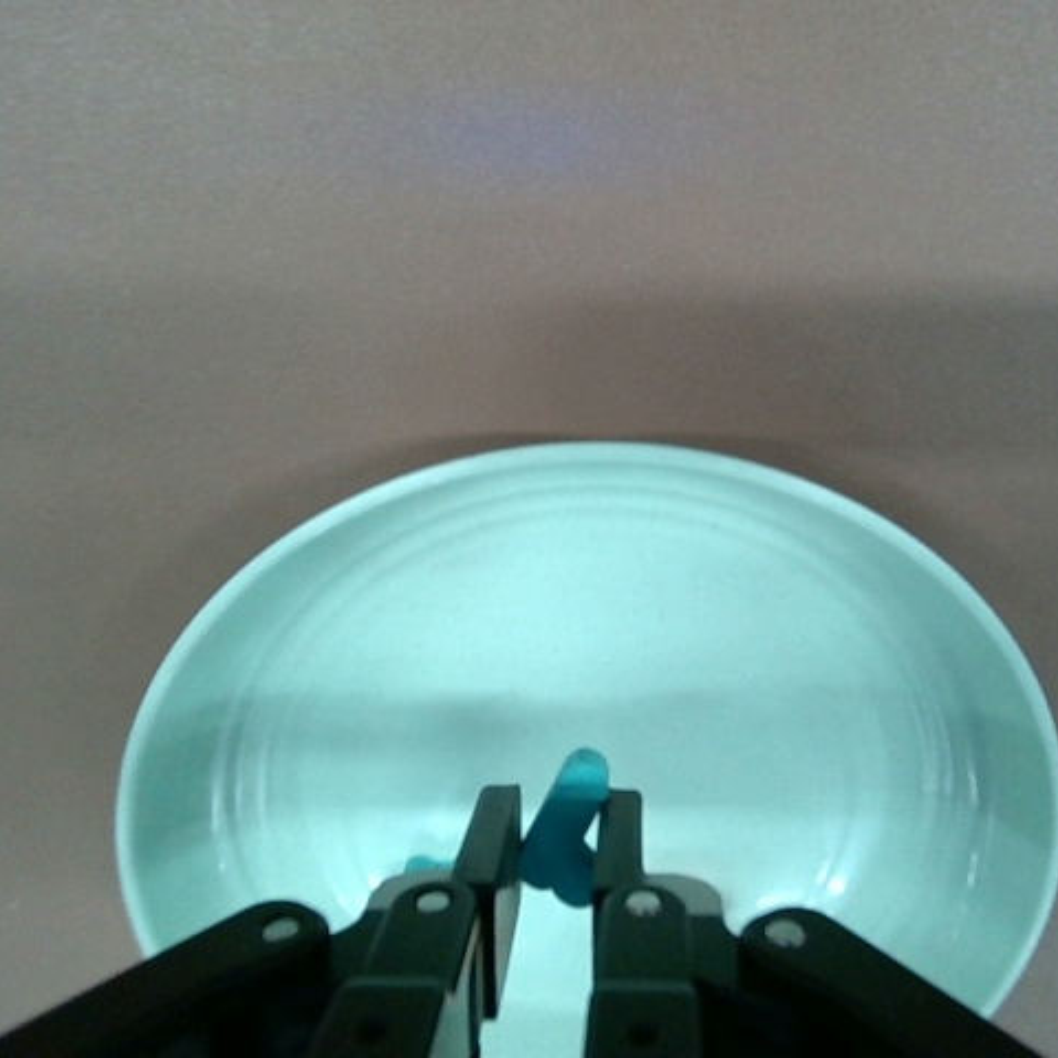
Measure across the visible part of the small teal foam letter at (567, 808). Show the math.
Actual size ≈ 2.4 cm
Edges: (553, 892), (577, 751)
Size in the image = √((577 - 553)² + (892 - 751)²) = 143 px
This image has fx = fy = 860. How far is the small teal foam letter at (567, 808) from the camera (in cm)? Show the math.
Depth = focal length × actual size / size in the image = 860 × 2.4 / 143 = 14.4 cm
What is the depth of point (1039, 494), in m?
0.177
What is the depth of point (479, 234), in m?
0.156
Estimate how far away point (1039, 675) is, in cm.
19.3
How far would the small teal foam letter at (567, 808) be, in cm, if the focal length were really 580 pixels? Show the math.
Depth = focal length × actual size / size in the image = 580 × 2.4 / 143 = 9.7 cm
